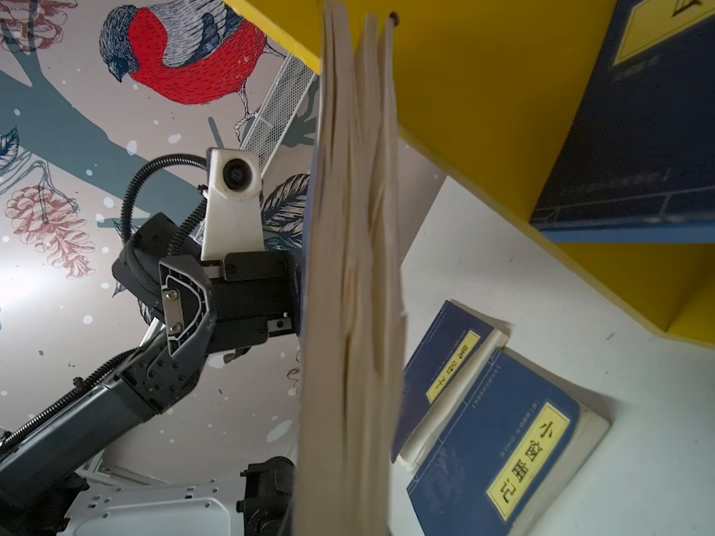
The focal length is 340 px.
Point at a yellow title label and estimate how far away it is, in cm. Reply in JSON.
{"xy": [467, 345], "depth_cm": 39.1}
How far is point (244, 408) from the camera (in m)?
0.736
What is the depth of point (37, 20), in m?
0.559
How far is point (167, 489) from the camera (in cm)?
40.6
